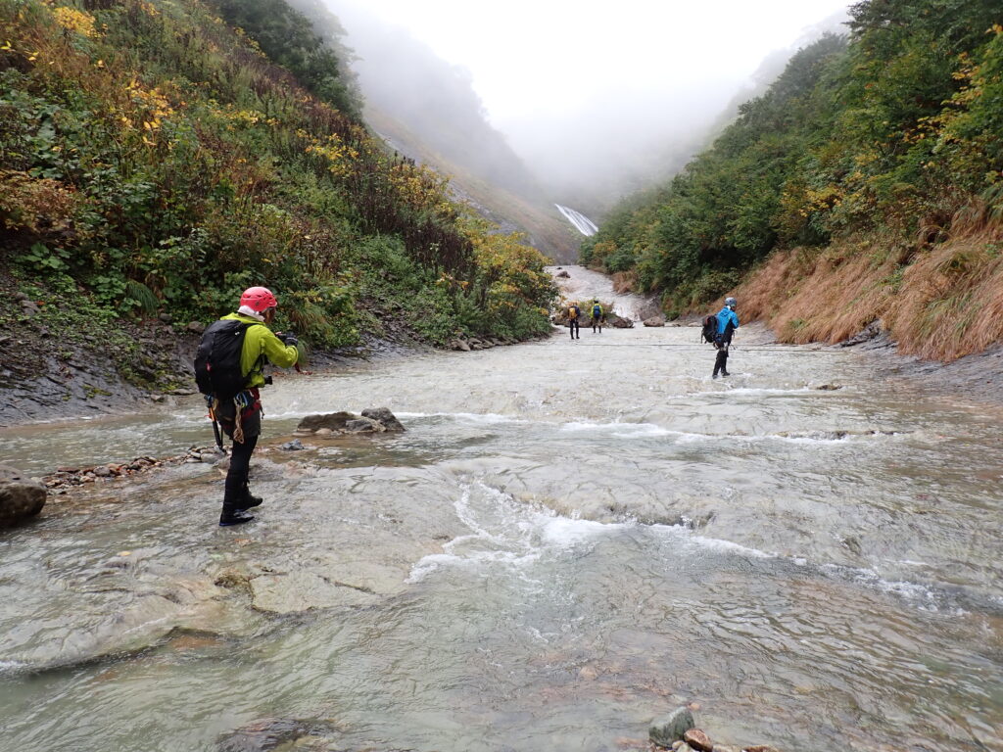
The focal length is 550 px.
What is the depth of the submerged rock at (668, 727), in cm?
207.6
